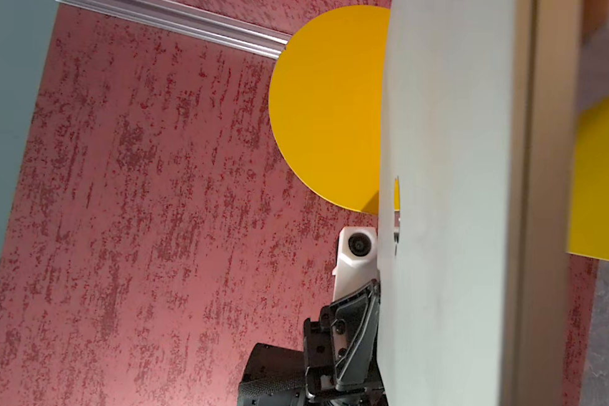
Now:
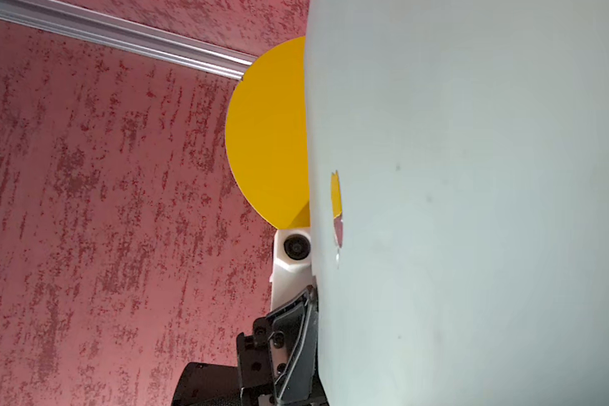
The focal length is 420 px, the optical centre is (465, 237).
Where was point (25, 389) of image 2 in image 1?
[89, 346]
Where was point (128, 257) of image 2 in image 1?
[181, 227]
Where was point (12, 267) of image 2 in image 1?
[79, 234]
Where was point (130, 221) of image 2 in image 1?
[182, 193]
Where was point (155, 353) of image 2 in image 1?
[203, 319]
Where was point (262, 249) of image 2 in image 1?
[302, 223]
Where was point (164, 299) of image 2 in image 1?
[212, 268]
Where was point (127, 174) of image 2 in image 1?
[181, 149]
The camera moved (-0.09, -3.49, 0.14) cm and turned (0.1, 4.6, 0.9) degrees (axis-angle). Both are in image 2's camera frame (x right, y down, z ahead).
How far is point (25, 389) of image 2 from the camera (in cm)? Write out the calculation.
Match in image 1: (89, 346)
Lens distortion: small, but non-square pixels can throw off triangulation
Estimated depth ≈ 59.6 cm
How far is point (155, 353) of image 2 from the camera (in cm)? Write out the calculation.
Match in image 1: (203, 319)
Lens distortion: small, but non-square pixels can throw off triangulation
Estimated depth ≈ 64.8 cm
